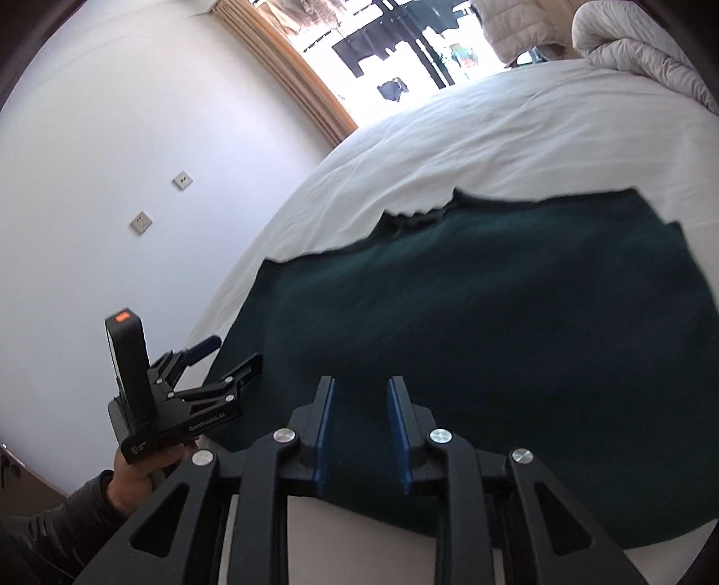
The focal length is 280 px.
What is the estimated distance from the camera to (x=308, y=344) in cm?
24.5

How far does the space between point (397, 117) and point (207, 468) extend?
1.15 m

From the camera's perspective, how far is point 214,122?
1275 mm

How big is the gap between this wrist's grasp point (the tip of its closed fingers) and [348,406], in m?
0.06

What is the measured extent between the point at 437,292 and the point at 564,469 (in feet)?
0.48

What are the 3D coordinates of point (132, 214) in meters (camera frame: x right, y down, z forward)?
(-1.110, -0.483, 0.949)

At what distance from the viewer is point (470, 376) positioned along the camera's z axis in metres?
0.15

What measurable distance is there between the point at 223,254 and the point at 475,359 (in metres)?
1.51

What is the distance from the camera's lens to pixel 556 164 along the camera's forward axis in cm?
22.7

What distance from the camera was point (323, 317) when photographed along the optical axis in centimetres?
26.0

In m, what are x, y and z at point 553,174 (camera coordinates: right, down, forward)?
(0.216, -0.154, 0.221)

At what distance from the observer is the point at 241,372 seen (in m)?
0.25

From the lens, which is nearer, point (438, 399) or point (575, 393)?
point (575, 393)

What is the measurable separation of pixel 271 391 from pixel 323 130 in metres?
2.54

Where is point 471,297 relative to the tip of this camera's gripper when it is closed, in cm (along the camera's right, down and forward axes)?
(7.4, -4.7, 4.4)

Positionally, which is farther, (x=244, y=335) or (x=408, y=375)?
(x=244, y=335)

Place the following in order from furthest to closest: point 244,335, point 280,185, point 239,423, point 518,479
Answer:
point 280,185 > point 244,335 > point 239,423 > point 518,479

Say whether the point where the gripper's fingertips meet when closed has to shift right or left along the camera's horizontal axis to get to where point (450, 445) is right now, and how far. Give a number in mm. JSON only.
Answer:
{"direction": "right", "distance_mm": 25}

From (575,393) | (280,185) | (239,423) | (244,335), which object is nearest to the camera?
(575,393)

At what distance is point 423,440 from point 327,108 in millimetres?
2585

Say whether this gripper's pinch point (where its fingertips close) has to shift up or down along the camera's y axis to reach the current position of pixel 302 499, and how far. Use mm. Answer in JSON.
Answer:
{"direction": "down", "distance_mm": 98}

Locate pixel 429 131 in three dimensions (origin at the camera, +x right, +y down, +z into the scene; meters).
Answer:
(0.166, -0.428, 0.534)

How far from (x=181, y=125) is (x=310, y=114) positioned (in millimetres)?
1244

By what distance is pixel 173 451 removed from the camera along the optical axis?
183 mm

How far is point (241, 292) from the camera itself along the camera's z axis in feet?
1.58

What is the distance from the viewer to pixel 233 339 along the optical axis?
1.106ft

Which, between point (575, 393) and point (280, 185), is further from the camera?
point (280, 185)
